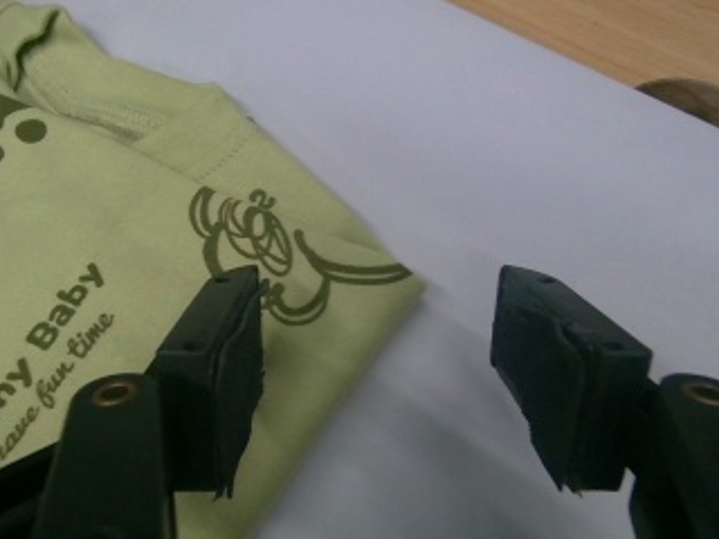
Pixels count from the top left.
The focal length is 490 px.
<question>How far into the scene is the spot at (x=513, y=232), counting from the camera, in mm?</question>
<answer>129 millimeters</answer>
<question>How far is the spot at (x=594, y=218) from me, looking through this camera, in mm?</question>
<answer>131 millimeters</answer>
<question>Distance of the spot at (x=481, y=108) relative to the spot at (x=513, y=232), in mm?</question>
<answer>41 millimeters</answer>
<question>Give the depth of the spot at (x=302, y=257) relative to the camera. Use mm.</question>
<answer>118 millimeters</answer>
